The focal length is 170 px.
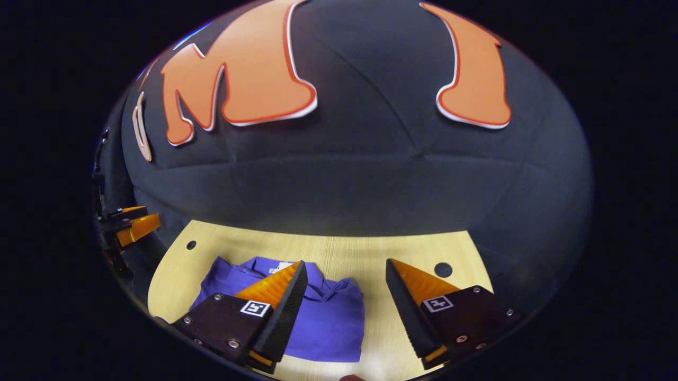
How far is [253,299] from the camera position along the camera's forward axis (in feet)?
0.248

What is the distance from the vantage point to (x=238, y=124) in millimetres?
199

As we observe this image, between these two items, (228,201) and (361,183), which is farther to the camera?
(228,201)

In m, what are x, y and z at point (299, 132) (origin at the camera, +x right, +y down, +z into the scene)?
(-0.057, -0.100, 0.216)

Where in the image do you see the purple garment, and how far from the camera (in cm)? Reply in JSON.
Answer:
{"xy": [328, 317], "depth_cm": 25.7}

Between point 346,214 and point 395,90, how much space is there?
0.921ft

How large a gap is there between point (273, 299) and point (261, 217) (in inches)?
14.61

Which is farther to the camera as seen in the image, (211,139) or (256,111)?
(211,139)

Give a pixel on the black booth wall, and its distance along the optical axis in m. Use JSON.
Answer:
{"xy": [339, 180], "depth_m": 0.282}

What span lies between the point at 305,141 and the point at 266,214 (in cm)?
25.3

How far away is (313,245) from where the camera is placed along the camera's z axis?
1.459 feet

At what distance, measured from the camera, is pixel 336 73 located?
149mm

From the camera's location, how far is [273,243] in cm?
45.4

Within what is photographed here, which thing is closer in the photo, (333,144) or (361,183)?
(333,144)

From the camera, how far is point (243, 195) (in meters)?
0.338

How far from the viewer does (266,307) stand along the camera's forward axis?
0.064 meters

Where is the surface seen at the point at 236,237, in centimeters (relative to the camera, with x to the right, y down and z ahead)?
(-34.4, 15.6, 47.5)

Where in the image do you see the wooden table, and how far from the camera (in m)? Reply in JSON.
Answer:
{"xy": [371, 254], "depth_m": 0.408}

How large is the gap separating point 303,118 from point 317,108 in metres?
0.023

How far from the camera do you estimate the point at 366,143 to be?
225mm
